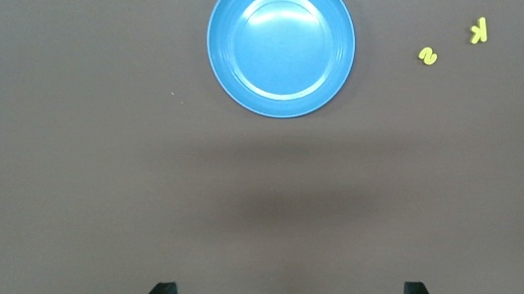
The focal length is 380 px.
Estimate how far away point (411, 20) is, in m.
0.533
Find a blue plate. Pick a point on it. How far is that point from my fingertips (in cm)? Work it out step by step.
Where the fingertips would meet: pixel (292, 290), depth ≈ 16.4 cm
Blue plate: pixel (281, 34), depth ≈ 52.4 cm
Forward = object depth - fingertip depth = 52.4 - 16.4 = 36.0 cm
Right of the fingertips ≈ -3.8 cm
Down from the fingertips ≈ -21.6 cm
Distance = sqrt(forward^2 + right^2 + down^2) = sqrt(36.0^2 + (-3.8)^2 + (-21.6)^2) = 42.2 cm
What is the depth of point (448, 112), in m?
0.567
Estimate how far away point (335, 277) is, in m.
0.625
